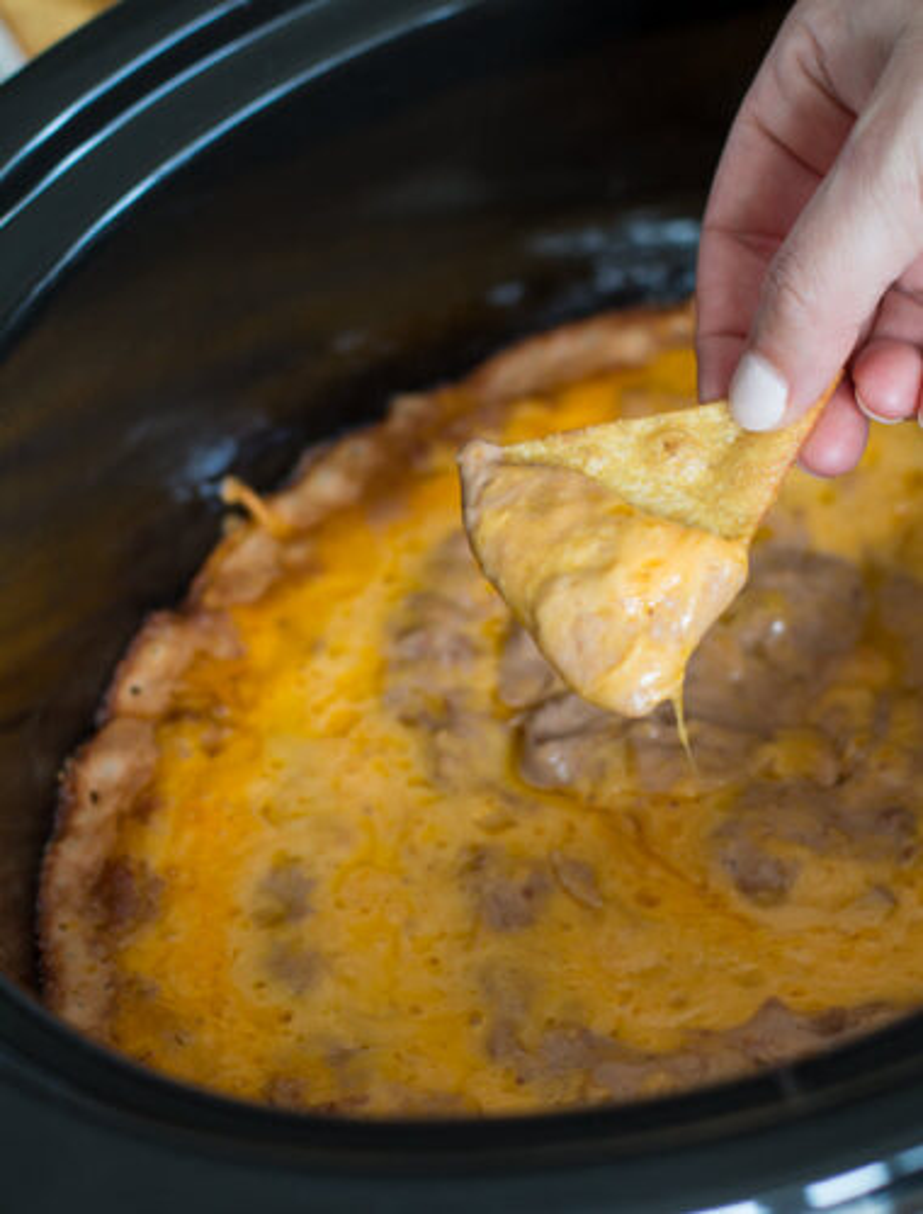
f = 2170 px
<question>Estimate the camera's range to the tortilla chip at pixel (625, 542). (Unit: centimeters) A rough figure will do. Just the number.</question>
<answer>33</answer>
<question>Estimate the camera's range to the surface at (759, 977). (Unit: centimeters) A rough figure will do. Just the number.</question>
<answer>35</answer>
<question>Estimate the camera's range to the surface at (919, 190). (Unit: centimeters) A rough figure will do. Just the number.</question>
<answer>32</answer>
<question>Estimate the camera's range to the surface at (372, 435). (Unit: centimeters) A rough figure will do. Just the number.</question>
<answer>45</answer>
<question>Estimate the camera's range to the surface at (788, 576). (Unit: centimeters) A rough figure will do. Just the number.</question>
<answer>41</answer>
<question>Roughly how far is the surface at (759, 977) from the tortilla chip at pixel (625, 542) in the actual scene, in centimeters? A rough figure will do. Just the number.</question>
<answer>7</answer>
